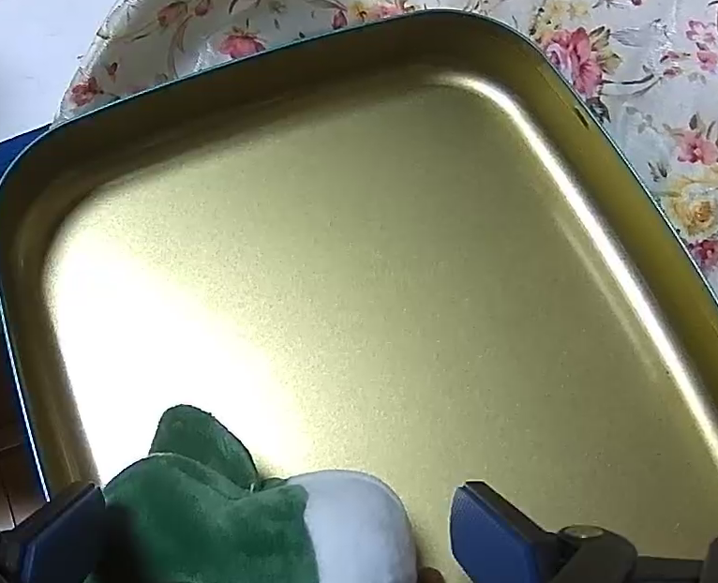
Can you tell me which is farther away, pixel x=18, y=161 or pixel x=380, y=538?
pixel x=18, y=161
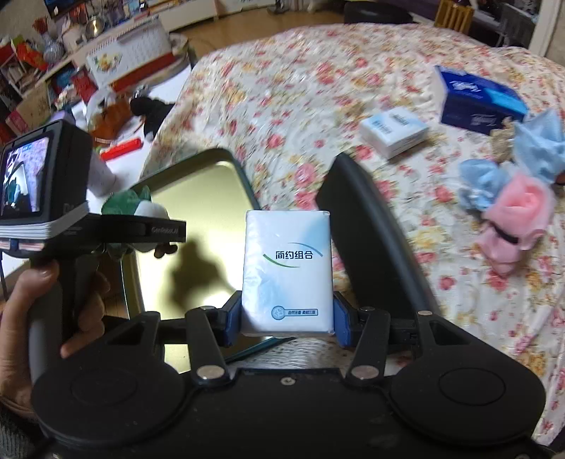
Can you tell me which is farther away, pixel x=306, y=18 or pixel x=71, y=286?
pixel x=306, y=18
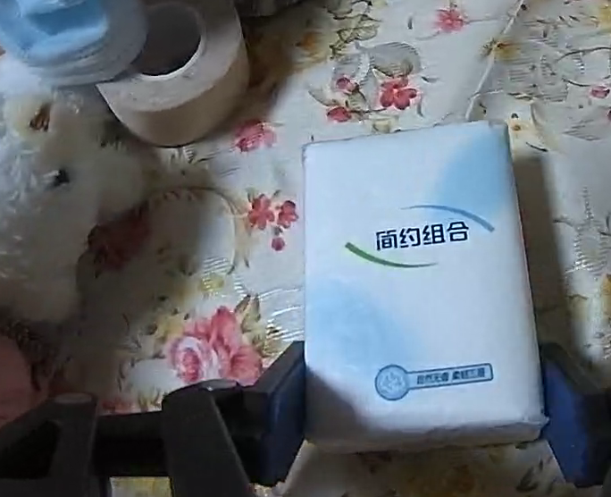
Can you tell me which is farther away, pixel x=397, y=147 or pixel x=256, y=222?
pixel x=256, y=222
